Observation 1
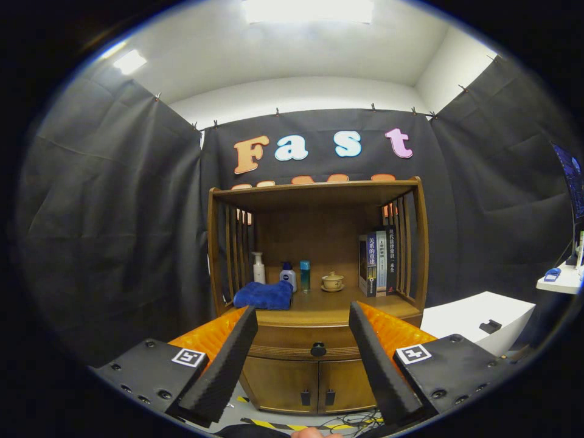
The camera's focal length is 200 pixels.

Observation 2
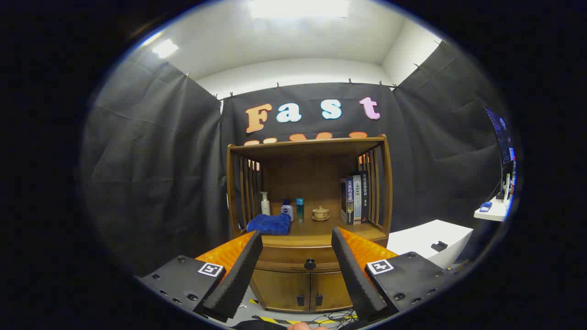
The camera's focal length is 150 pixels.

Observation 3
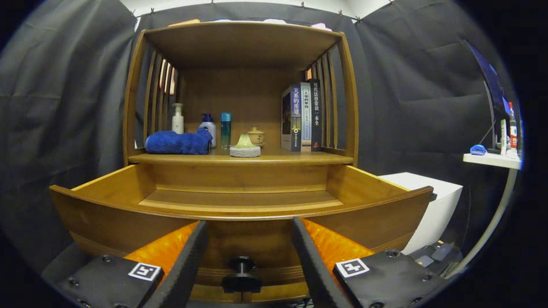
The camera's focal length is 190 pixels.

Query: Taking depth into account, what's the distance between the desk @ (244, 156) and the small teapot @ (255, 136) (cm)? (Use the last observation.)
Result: 26.1 centimetres.
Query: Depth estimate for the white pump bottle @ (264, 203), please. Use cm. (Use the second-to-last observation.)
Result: 79.3 centimetres.
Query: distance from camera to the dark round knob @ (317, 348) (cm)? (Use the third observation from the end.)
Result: 40.4 centimetres.
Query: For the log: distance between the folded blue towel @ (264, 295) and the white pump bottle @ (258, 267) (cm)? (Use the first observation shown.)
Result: 23.0 centimetres.
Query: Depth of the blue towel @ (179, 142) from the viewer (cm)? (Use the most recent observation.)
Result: 45.0 centimetres.
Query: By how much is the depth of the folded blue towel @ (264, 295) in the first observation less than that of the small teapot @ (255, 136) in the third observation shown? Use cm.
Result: 13.5 centimetres.
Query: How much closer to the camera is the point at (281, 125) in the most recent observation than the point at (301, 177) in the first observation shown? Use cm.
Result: 59.9 centimetres.
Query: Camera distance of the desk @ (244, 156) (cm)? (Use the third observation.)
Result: 45.7 centimetres.
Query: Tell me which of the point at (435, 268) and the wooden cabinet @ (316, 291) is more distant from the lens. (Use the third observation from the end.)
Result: The point at (435, 268).
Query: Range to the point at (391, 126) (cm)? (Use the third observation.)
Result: 131.2 centimetres.
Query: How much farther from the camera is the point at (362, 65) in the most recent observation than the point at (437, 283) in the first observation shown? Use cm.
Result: 23.1 centimetres.
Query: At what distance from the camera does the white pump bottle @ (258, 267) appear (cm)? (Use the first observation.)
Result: 78.8 centimetres.
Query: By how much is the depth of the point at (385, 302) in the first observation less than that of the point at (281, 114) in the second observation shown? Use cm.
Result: 88.1 centimetres.
